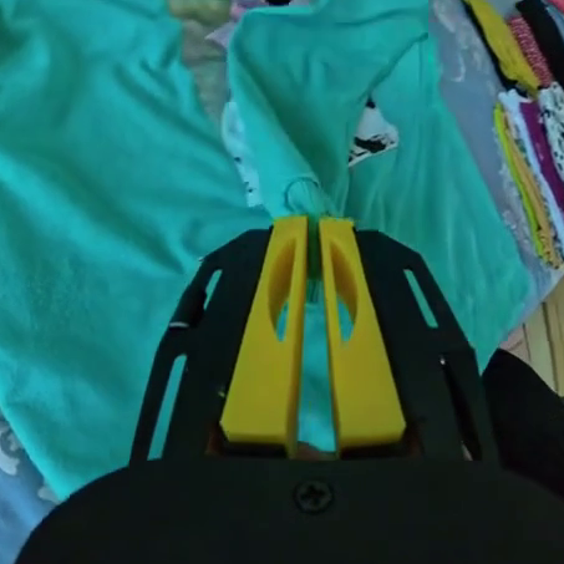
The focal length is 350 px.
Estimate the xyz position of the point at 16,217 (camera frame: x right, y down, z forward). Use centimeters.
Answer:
(-17.5, -3.6, 19.1)

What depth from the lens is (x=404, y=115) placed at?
0.457 metres

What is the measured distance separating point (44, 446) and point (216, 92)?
316 millimetres

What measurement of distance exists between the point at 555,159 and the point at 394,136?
19.61 inches

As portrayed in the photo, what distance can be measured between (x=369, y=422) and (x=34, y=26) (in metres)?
0.345

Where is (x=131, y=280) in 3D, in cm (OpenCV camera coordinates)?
(-10.4, 0.1, 23.1)

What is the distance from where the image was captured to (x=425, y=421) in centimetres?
6.5

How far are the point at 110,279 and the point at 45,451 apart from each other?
0.119 metres

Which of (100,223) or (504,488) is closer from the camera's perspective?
(504,488)

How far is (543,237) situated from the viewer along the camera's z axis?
622 millimetres

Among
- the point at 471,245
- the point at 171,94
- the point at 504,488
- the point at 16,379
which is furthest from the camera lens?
the point at 471,245

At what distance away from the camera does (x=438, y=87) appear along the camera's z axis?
22.33 inches

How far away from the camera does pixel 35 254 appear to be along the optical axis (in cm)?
19.6

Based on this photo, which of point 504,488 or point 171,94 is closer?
point 504,488

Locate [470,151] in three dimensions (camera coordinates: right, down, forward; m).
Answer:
(0.359, -0.244, 0.575)

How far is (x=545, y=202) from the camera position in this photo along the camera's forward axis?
0.612 m

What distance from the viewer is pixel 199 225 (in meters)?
0.266

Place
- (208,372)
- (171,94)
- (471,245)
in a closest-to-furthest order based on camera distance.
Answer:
(208,372) < (171,94) < (471,245)

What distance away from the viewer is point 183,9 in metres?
0.285

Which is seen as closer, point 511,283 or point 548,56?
point 511,283

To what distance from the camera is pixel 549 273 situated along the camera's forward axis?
25.96 inches

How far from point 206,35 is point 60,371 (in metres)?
0.329

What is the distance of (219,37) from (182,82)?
0.088 meters
